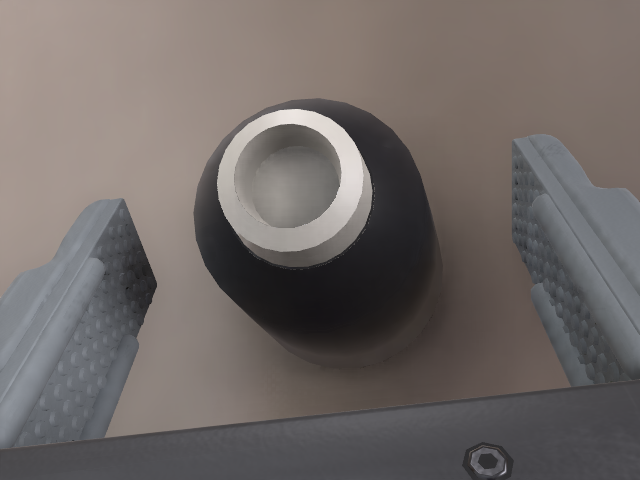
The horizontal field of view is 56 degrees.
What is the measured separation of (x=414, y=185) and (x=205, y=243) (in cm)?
4.3

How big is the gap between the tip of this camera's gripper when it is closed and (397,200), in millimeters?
43

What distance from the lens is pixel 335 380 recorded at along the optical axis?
20.9 centimetres

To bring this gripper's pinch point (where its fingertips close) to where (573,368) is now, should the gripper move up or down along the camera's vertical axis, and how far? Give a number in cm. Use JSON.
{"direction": "down", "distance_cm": 2.9}

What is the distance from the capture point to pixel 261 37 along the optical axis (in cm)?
23.9

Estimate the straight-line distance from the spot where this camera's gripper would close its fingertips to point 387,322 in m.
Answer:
0.033

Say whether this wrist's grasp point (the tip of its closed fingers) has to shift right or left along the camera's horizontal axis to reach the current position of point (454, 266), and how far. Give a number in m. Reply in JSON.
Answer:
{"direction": "right", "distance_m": 0.047}

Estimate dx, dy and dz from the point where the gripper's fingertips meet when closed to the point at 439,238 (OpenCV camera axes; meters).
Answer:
(0.042, 0.005, 0.061)

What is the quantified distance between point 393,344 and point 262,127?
0.302ft

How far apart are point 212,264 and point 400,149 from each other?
4.4 centimetres

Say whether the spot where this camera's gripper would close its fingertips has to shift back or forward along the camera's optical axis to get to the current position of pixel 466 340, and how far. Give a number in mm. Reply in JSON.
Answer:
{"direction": "forward", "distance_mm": 53}

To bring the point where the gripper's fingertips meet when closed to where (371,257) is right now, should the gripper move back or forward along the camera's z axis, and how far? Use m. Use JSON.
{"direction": "back", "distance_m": 0.043}

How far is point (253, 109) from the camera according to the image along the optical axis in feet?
0.765

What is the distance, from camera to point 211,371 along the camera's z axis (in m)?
0.215

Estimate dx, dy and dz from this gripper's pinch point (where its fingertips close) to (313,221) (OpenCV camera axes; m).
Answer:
(-0.001, 0.003, -0.056)

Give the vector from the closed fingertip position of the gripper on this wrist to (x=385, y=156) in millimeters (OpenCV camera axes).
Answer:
(12, -10, -39)

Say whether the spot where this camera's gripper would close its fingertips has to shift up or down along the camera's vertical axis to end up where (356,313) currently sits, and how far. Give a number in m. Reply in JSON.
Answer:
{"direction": "down", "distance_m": 0.020}

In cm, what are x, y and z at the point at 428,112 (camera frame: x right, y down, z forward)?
(4.0, -4.7, 22.4)

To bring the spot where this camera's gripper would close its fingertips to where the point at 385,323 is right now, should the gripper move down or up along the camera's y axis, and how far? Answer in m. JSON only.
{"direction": "down", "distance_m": 0.025}

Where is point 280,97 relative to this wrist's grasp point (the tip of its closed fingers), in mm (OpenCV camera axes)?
(-16, -49, 79)
